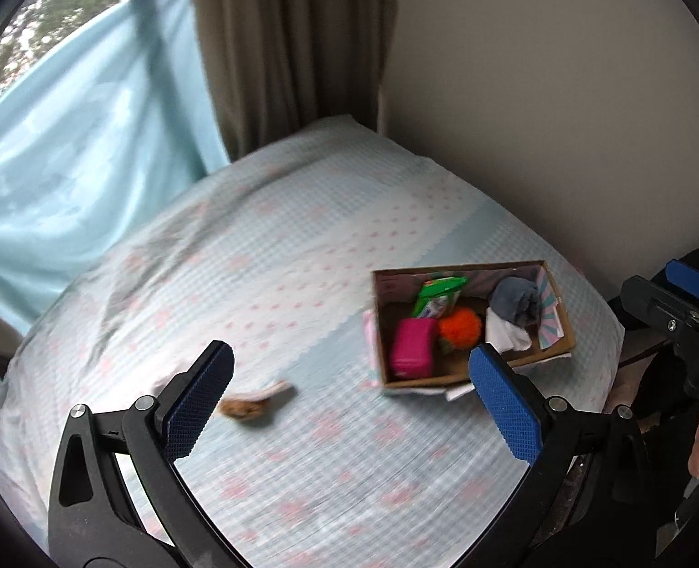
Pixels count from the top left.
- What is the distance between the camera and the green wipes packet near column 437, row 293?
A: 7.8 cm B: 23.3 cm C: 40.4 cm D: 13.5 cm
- C
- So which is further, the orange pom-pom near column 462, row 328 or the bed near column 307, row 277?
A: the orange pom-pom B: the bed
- B
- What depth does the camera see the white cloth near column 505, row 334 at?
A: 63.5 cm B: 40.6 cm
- B
